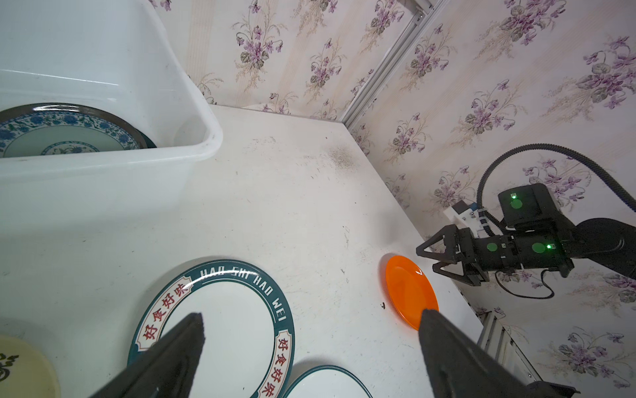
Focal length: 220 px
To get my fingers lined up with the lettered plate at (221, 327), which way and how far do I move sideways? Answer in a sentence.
In the left-right direction, the lettered plate at (221, 327) is displaced from the claw by 11.4 centimetres left.

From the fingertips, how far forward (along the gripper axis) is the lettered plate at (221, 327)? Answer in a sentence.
The remaining forward travel before the fingers are even with the lettered plate at (221, 327) is 11.4 centimetres.

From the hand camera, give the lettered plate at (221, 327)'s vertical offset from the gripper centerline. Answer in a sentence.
To bring the jaws onto the lettered plate at (221, 327) vertically in the wrist view, the gripper should travel 17.1 centimetres down.

